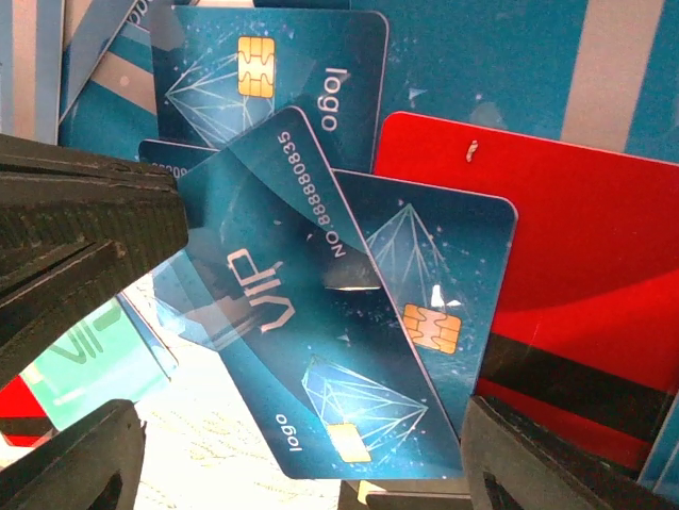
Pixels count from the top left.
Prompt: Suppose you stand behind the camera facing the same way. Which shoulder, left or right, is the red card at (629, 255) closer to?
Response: Right.

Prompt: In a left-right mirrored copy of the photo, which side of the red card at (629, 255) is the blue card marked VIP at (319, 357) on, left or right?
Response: Right.

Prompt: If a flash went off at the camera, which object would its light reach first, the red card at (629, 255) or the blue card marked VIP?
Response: The red card.

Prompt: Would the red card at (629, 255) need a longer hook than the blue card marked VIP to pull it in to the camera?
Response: No.

